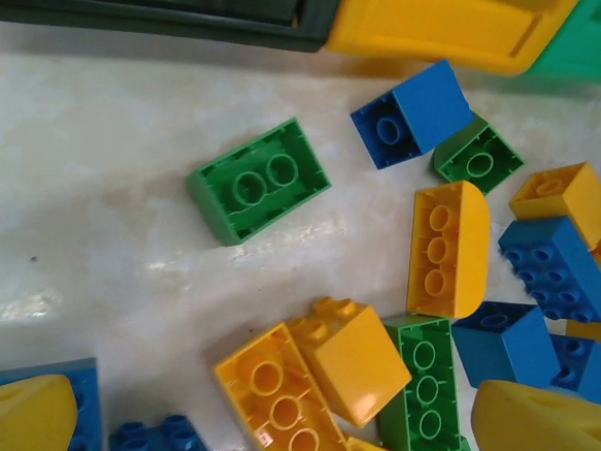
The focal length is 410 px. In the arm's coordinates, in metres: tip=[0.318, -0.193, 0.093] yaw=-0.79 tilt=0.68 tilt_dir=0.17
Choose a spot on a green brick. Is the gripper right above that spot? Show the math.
Green brick: pixel (248, 188)
Spot straight below the gripper: (192, 349)
Error right in the image ≈ 0.017 m
Error up in the image ≈ 0.064 m
Image right, in the arm's axes = (cos(yaw), sin(yaw)) = (cos(-0.79), sin(-0.79)) = (0.704, -0.710)
Image up, in the arm's axes = (-sin(yaw), cos(yaw)) = (0.710, 0.704)
Move = error right * image right + error up * image up = 0.017 * (0.704, -0.710) + 0.064 * (0.710, 0.704) = (0.057, 0.033) m
New position = tip + move = (0.318, -0.193) + (0.057, 0.033) = (0.375, -0.160) m
Length of the move = sqrt(0.057^2 + 0.033^2) = 0.066 m
Lined up (within 0.02 m)? 0.066 >= 0.02, so no
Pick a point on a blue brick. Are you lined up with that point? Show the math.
Blue brick: pixel (425, 110)
Spot straight below the gripper: (192, 349)
Error right in the image ≈ 0.093 m
Error up in the image ≈ 0.104 m
Image right, in the arm's axes = (cos(yaw), sin(yaw)) = (cos(-0.79), sin(-0.79)) = (0.704, -0.710)
Image up, in the arm's axes = (-sin(yaw), cos(yaw)) = (0.710, 0.704)
Move = error right * image right + error up * image up = 0.093 * (0.704, -0.710) + 0.104 * (0.710, 0.704) = (0.139, 0.007) m
New position = tip + move = (0.318, -0.193) + (0.139, 0.007) = (0.457, -0.186) m
Length of the move = sqrt(0.139^2 + 0.007^2) = 0.139 m
Lined up (within 0.02 m)? 0.139 >= 0.02, so no
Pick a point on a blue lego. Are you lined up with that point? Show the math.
Blue lego: pixel (548, 255)
Spot straight below the gripper: (192, 349)
Error right in the image ≈ 0.182 m
Error up in the image ≈ 0.043 m
Image right, in the arm's axes = (cos(yaw), sin(yaw)) = (cos(-0.79), sin(-0.79)) = (0.704, -0.710)
Image up, in the arm's axes = (-sin(yaw), cos(yaw)) = (0.710, 0.704)
Move = error right * image right + error up * image up = 0.182 * (0.704, -0.710) + 0.043 * (0.710, 0.704) = (0.159, -0.099) m
New position = tip + move = (0.318, -0.193) + (0.159, -0.099) = (0.477, -0.292) m
Length of the move = sqrt(0.159^2 + (-0.099)^2) = 0.187 m
Lined up (within 0.02 m)? 0.187 >= 0.02, so no
